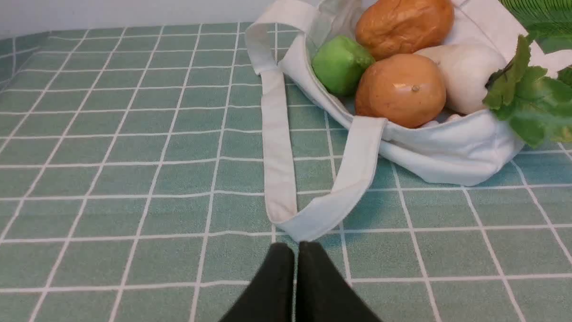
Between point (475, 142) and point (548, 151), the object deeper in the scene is point (548, 151).
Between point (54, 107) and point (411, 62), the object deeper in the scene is point (54, 107).
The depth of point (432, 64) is 30.1 cm.
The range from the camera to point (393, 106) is 29.6 cm.
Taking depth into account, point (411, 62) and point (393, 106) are 3.3 cm apart.
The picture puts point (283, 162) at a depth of 33.6 cm.
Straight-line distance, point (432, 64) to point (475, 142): 6.2 cm.
